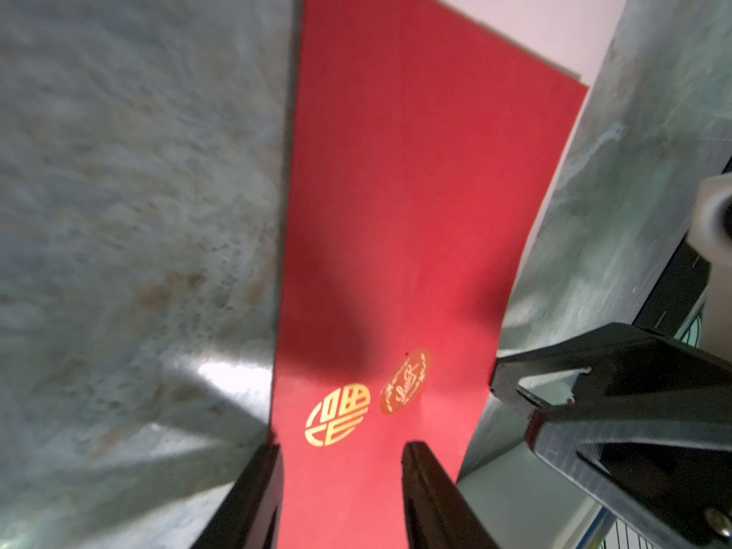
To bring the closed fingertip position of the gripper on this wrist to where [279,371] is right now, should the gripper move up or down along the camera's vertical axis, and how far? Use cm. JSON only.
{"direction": "up", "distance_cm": 2.7}

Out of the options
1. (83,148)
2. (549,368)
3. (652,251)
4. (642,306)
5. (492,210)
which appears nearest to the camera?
(83,148)

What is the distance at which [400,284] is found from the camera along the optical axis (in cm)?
10.8

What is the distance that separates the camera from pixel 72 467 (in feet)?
0.191

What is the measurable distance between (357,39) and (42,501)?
11.1 centimetres

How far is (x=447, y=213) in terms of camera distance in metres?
0.105

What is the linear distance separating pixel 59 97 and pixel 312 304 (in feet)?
0.204

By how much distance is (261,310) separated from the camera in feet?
0.240

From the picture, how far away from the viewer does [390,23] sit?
0.068 meters

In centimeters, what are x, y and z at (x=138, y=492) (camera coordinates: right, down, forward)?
(-5.5, 5.0, 7.0)

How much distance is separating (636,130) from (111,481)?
263 mm

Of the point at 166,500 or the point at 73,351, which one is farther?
the point at 166,500

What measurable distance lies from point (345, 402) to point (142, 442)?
0.066 m

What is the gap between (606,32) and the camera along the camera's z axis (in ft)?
0.389

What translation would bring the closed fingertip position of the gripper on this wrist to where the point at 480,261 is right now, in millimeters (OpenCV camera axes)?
(55, -57, 39)

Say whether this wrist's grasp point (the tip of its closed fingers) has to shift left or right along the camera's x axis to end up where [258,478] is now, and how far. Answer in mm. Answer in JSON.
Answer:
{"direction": "left", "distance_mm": 19}

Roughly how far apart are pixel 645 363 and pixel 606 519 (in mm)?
152

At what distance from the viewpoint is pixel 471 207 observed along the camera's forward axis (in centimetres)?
11.3

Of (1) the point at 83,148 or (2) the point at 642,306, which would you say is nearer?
(1) the point at 83,148

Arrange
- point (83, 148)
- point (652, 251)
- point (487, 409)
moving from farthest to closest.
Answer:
point (652, 251), point (487, 409), point (83, 148)

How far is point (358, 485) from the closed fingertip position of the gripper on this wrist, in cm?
6.6

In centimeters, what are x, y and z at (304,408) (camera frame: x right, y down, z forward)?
(-2.1, 4.1, 9.9)

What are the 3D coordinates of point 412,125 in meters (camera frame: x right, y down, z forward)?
(0.012, -0.036, 0.082)

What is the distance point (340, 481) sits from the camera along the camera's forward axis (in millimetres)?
134

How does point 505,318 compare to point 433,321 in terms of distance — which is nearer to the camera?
point 433,321

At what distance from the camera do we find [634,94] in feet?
0.523

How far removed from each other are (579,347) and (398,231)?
137 millimetres
